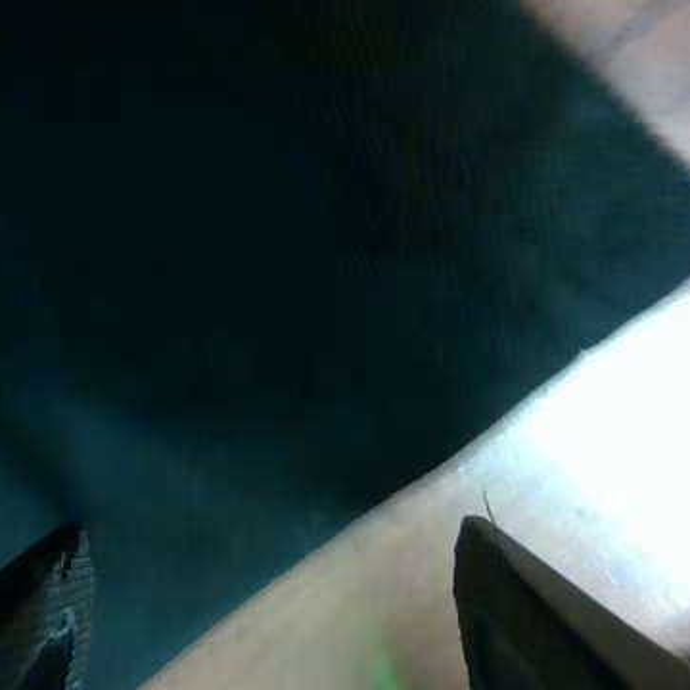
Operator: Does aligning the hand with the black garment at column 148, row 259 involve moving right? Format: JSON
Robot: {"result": false}
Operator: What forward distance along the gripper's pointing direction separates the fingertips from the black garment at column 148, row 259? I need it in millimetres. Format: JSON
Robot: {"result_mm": 15}
